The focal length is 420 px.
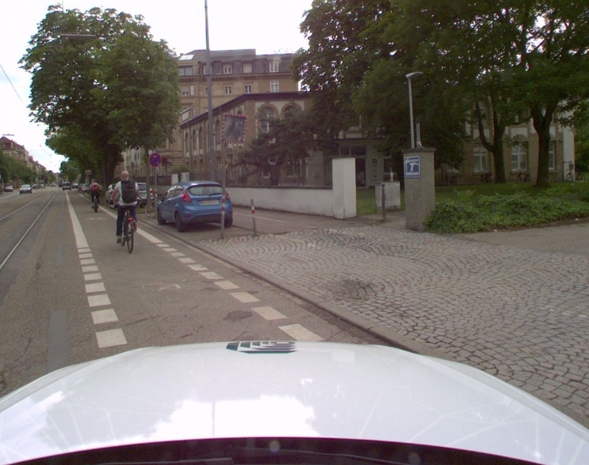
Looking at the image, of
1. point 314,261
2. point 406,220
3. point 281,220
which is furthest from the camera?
point 281,220

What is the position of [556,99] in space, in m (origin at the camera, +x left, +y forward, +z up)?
(-10.37, 17.43, 5.31)

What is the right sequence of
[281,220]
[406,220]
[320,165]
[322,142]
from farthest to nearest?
[320,165]
[322,142]
[281,220]
[406,220]

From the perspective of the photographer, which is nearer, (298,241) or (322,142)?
(298,241)

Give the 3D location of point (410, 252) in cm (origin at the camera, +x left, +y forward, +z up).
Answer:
(-209, 812, -34)

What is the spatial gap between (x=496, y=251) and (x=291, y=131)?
778 inches

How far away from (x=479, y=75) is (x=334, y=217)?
23.6 ft

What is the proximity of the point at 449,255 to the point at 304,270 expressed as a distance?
259 centimetres

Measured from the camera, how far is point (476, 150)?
34.9m

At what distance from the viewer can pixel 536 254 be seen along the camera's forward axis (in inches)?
296

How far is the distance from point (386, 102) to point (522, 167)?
838 inches

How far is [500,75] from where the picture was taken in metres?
14.3

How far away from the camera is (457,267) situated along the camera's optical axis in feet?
22.8

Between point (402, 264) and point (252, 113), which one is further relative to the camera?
point (252, 113)

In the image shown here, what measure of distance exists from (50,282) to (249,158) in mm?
21151

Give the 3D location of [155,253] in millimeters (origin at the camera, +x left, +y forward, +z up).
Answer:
(2910, 8617, -417)

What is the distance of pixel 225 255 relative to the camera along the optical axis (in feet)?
28.0

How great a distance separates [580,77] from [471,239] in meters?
8.15

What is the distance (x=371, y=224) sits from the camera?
38.6 feet

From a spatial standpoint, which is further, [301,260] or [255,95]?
[255,95]

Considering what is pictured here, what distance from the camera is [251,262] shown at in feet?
25.5

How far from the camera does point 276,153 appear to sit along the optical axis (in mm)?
27173

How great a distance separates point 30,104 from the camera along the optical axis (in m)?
34.9
